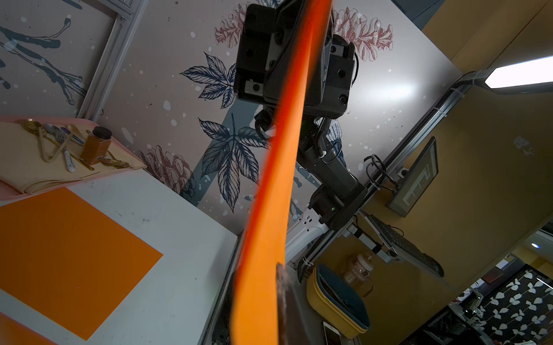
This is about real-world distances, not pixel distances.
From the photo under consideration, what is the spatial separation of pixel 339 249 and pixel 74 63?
1.171 metres

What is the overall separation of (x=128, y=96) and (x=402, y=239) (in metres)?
1.132

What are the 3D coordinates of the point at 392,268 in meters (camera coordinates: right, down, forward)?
(0.527, 0.423, 0.875)

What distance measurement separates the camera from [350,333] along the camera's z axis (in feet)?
2.260

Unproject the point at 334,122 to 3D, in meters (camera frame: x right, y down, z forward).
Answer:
(0.219, -0.158, 0.715)

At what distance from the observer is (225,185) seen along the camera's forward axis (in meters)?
0.797

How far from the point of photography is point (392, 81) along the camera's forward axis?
2.196ft

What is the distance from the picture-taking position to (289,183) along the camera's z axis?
0.088 metres

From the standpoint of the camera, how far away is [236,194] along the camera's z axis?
2.639ft

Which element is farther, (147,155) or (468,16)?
(468,16)

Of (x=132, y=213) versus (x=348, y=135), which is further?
(x=348, y=135)

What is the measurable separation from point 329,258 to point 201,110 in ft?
2.626

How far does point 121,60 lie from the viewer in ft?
2.271

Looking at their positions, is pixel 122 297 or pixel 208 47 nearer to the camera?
pixel 122 297

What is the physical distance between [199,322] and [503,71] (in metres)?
0.958

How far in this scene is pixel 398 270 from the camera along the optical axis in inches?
34.55

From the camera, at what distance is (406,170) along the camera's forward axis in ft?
2.274
